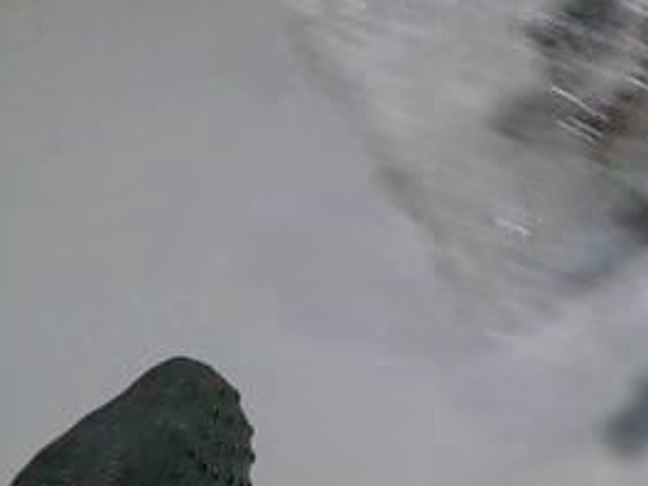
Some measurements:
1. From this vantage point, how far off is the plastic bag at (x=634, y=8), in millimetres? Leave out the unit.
220
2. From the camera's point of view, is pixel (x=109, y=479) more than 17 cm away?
No.
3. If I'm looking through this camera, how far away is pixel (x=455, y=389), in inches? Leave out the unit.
8.1
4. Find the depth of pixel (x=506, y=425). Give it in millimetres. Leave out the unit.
190
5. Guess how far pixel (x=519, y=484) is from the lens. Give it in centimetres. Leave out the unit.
17.7
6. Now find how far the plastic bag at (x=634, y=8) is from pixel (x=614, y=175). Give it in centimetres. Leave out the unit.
4.1
